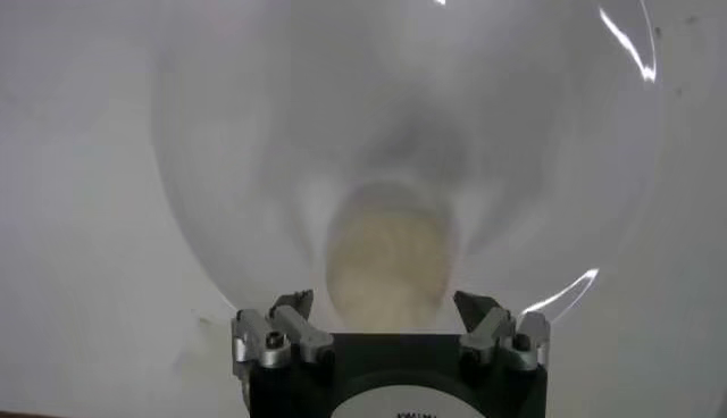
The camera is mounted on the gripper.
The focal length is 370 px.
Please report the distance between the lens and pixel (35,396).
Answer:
260 mm, roughly.
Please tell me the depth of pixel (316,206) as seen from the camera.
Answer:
Looks like 254 mm.
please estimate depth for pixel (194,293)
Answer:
It's 260 mm away.
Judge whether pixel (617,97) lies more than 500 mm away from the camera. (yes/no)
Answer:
No
